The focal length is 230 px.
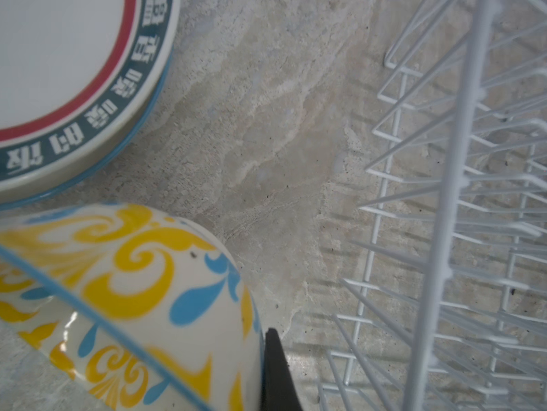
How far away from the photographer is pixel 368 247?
20.2cm

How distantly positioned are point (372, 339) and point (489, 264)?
0.149 metres

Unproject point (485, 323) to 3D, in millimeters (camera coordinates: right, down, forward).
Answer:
(213, 112, 248)

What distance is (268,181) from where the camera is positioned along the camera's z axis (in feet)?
0.569

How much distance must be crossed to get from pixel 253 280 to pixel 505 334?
28.0cm

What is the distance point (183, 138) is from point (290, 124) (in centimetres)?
8.0

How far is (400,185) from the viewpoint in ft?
0.699

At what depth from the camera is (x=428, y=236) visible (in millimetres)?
223

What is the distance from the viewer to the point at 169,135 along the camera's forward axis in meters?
0.151

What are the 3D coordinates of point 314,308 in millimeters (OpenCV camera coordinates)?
(32, 77, 186)

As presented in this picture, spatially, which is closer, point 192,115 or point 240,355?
point 240,355

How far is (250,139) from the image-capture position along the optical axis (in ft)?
0.553

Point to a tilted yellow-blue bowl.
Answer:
(129,284)

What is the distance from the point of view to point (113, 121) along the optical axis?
0.099 metres

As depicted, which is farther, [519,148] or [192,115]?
[519,148]

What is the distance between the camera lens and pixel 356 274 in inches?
7.84

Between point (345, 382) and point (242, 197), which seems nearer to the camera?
point (242, 197)

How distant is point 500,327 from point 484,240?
88mm
